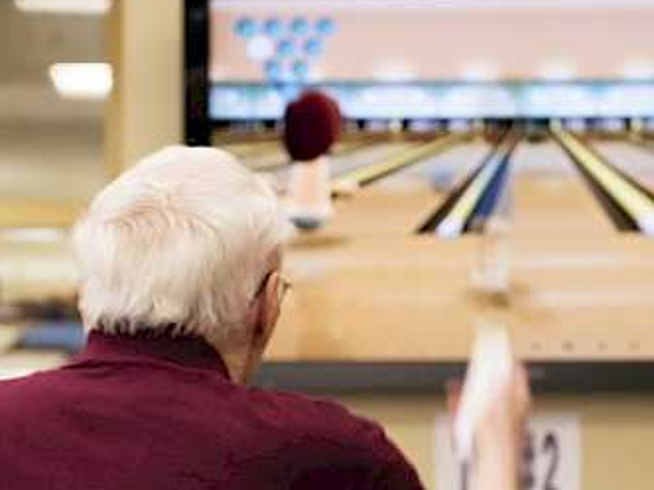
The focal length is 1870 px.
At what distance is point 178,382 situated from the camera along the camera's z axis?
5.79 feet

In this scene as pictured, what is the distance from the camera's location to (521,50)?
3.92 meters

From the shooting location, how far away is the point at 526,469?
3929 millimetres

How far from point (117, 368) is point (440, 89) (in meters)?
2.24

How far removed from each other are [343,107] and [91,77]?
51.8 inches

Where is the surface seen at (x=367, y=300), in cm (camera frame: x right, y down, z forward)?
(8, 12, 391)

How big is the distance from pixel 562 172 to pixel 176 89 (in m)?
0.84

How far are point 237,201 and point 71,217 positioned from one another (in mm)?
3186

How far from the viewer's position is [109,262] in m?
1.81

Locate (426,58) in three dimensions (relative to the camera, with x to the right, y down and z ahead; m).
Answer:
(0.21, -0.39, 3.93)

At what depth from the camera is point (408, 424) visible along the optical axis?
13.0ft

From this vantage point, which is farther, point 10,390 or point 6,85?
point 6,85

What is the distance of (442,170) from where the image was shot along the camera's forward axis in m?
3.94

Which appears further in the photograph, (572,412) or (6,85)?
(6,85)

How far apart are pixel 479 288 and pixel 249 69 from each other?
662 mm

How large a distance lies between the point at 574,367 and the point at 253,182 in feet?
7.07

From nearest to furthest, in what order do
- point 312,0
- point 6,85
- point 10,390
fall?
point 10,390 < point 312,0 < point 6,85

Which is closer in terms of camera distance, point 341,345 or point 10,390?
point 10,390

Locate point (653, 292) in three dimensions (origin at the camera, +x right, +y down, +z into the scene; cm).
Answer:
(68, 10, 391)

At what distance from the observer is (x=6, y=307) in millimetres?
5267

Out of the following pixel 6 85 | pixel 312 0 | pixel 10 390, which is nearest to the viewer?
pixel 10 390

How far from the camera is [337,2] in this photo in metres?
3.91

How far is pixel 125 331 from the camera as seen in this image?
181 cm
